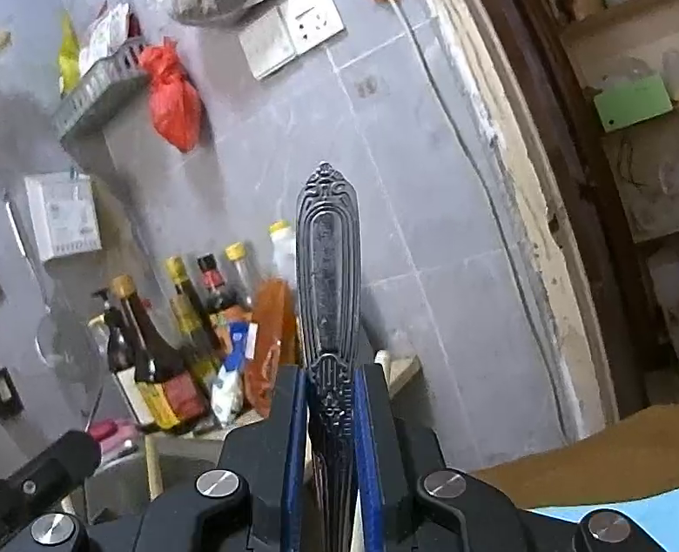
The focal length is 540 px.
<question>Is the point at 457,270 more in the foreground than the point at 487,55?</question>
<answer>No</answer>
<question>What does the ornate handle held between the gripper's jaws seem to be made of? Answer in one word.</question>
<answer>Metal</answer>
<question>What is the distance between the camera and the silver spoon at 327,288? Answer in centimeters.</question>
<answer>The silver spoon at 327,288 lies at roughly 12.9 cm from the camera.</answer>
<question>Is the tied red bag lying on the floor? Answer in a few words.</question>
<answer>No, it's hanging up.</answer>
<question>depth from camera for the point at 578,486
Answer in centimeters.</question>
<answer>The depth of the point at 578,486 is 31.7 cm.</answer>
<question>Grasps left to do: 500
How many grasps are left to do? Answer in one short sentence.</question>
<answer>There are 500 grasps left to do.</answer>
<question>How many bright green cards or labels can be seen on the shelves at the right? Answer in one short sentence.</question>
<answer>There is one bright green card.</answer>
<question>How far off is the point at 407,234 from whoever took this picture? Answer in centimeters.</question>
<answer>Seen from the camera, the point at 407,234 lies at a depth of 71.9 cm.</answer>
